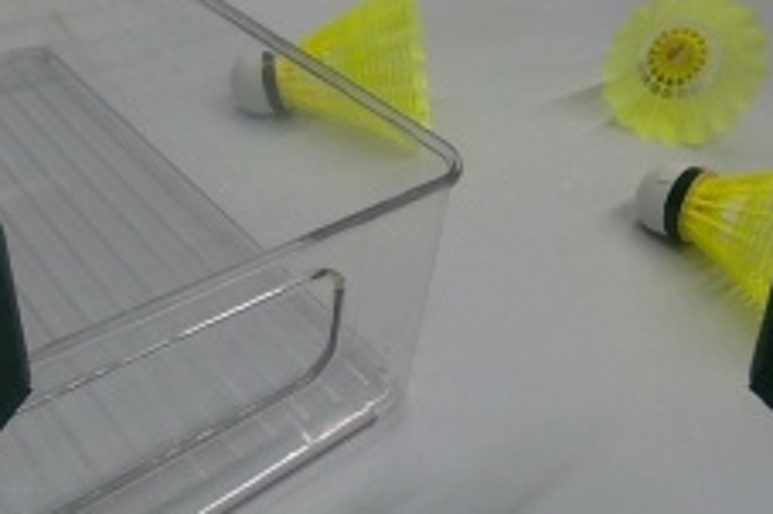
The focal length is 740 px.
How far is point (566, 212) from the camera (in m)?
0.281
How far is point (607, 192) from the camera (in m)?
0.293
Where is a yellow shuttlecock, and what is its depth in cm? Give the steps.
Location: (686, 49)
Opposite edges: (627, 24), (743, 108)
Size in the image = sqrt((743 - 627)^2 + (108 - 24)^2) = 143 px
Real size: about 6.2 cm
Depth = focal length * real size / size in the image = 740 * 6.2 / 143 = 32.1 cm
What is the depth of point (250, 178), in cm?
23.4
